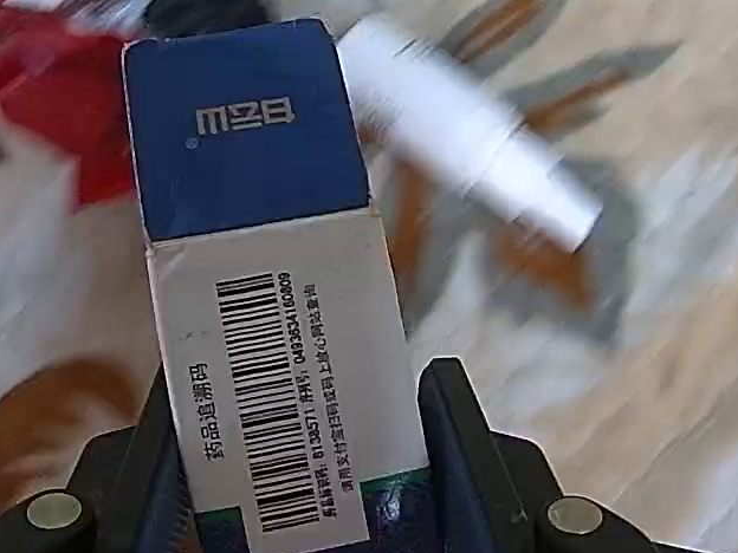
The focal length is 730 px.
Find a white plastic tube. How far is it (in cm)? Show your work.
Position in the image: (408, 89)
Edge pixels: (434, 176), (494, 96)
Size in the image = √((494 - 434)² + (176 - 96)²) = 100 px
True size ≈ 3.2 cm
Depth = focal length × true size / size in the image = 730 × 3.2 / 100 = 23.4 cm
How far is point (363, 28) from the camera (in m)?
0.23
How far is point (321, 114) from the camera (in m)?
0.11
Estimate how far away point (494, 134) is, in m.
0.22
